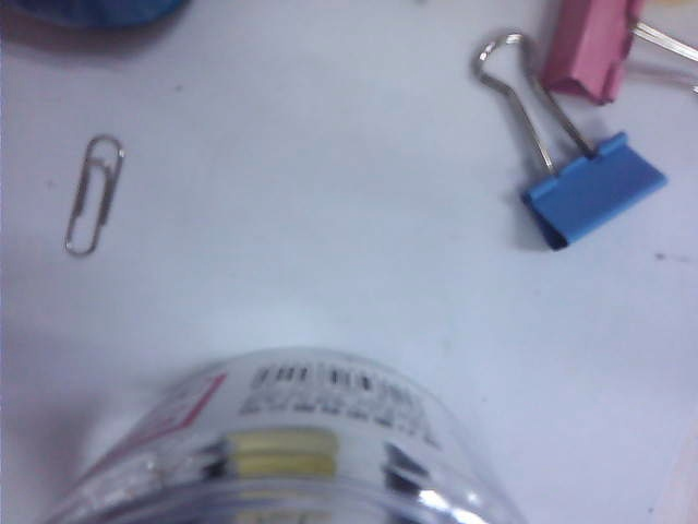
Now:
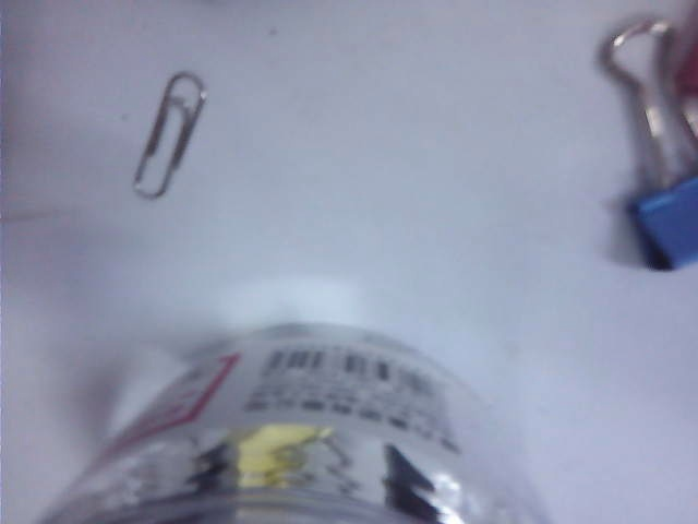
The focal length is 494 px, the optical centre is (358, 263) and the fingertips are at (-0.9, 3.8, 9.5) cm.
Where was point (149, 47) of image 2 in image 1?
[65, 118]
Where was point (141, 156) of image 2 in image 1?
[69, 218]
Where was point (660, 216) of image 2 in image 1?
[549, 200]
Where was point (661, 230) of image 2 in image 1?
[552, 212]
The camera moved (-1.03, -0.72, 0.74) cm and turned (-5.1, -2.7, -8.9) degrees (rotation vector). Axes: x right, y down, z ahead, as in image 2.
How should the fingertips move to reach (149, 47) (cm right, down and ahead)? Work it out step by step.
In image 1: (65, 118)
Lens distortion: small
Corrected for the turn = (65, 118) rotated by (5.1, 2.7, 8.9) degrees = (115, 31)
Shift in x = 115 − 149 = -34 px
Pixels from centre = 115 − 358 = -243 px
Depth = (focal length × move right − pixels from centre × move ahead) ÷ shift = (494 × (-1.03) − (-243) × 0.74) ÷ (-34) = (-508.82 − (-179.82)) ÷ (-34) = -329 ÷ (-34) = 9.7 cm
Right of the camera = (x − centre x) × depth ÷ focal length = (149 − 358) × 9.7 ÷ 494 = -4.1 cm
Down from the camera = (y − centre y) × depth ÷ focal length = (47 − 263) × 9.7 ÷ 494 = -4.2 cm
From the fingertips = (right, down, depth) − fingertips = (-4.1, -4.2, 9.7) − (-0.9, 3.8, 9.5) = (-3.2, -8.0, 0.2) cm
Between the fingers? no
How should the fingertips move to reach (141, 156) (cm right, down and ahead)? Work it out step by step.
In image 1: (69, 218)
Lens distortion: small
Corrected for the turn = (69, 218) rotated by (5.1, 2.7, 8.9) degrees = (109, 133)
Shift in x = 109 − 141 = -32 px
Pixels from centre = 109 − 358 = -249 px
Depth = (focal length × move right − pixels from centre × move ahead) ÷ shift = (494 × (-1.03) − (-249) × 0.74) ÷ (-32) = (-508.82 − (-184.26)) ÷ (-32) = -324.56 ÷ (-32) = 10.1 cm
Right of the camera = (x − centre x) × depth ÷ focal length = (141 − 358) × 10.1 ÷ 494 = -4.4 cm
Down from the camera = (y − centre y) × depth ÷ focal length = (156 − 263) × 10.1 ÷ 494 = -2.2 cm
From the fingertips = (right, down, depth) − fingertips = (-4.4, -2.2, 10.1) − (-0.9, 3.8, 9.5) = (-3.5, -6.0, 0.6) cm
Between the fingers? no
